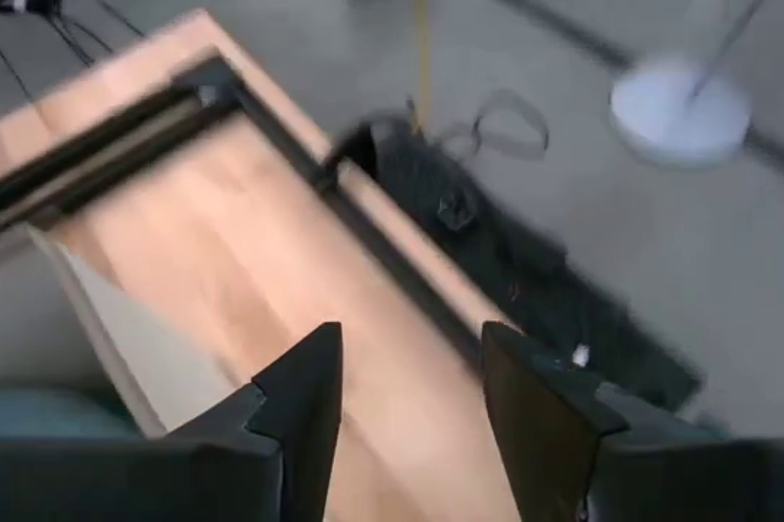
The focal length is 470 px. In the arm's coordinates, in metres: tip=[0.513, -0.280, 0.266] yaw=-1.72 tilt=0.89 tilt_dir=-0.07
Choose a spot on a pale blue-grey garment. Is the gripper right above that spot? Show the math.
Pale blue-grey garment: pixel (15, 412)
Where the gripper would land: (417, 470)
Error right in the picture ≈ -0.211 m
Error up in the picture ≈ 0.016 m
Picture right, in the arm's axes = (cos(yaw), sin(yaw)) = (cos(-1.72), sin(-1.72)) = (-0.149, -0.989)
Picture up, in the arm's axes = (-sin(yaw), cos(yaw)) = (0.989, -0.149)
Move = error right · picture right + error up · picture up = -0.211 · (-0.149, -0.989) + 0.016 · (0.989, -0.149) = (0.047, 0.206) m
Target = tip + move = (0.513, -0.280) + (0.047, 0.206) = (0.560, -0.074) m
Distance to move = √(0.047² + 0.206²) = 0.211 m
Lined up (within 0.02 m)? 0.211 ≥ 0.02, so no
